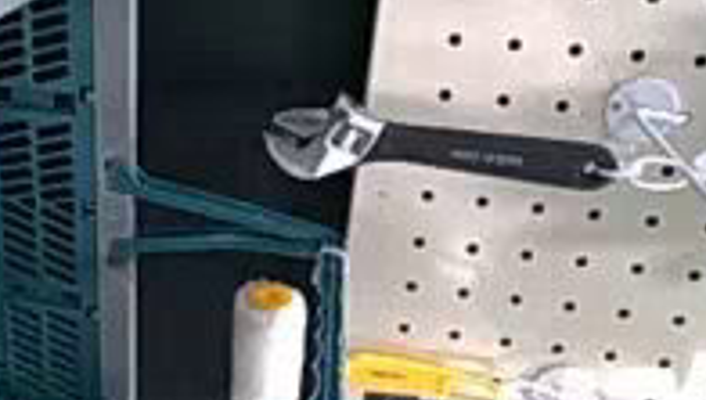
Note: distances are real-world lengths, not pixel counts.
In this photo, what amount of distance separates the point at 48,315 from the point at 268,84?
186 millimetres

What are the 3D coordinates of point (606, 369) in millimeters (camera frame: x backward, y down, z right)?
(-490, 96, 141)

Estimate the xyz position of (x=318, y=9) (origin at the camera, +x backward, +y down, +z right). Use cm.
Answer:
(-44.3, -10.9, -2.1)

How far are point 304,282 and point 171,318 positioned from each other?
0.101m

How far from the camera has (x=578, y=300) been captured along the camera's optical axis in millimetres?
471

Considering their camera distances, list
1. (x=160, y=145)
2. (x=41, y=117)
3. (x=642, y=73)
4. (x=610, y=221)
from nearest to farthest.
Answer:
(x=41, y=117) < (x=642, y=73) < (x=610, y=221) < (x=160, y=145)

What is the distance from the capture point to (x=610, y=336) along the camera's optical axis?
1.576 feet

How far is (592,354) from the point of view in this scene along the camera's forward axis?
19.14 inches

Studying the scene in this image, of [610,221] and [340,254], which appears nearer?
[340,254]

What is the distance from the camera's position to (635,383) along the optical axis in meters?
0.495

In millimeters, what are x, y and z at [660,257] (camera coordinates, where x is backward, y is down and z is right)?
(-459, 30, 160)

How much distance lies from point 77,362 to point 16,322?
0.042 meters

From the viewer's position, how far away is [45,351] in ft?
1.419

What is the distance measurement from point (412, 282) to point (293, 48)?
152 millimetres

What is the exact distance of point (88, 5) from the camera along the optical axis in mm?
342

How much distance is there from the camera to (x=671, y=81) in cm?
41.8

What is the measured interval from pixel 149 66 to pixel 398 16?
0.516 ft

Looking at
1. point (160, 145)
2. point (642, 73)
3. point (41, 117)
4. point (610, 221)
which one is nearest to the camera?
point (41, 117)

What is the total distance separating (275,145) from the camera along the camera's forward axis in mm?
355

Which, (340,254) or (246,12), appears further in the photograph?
(246,12)

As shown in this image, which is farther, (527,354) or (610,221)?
(527,354)

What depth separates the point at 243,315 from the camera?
0.448m

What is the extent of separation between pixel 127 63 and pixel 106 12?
0.026m
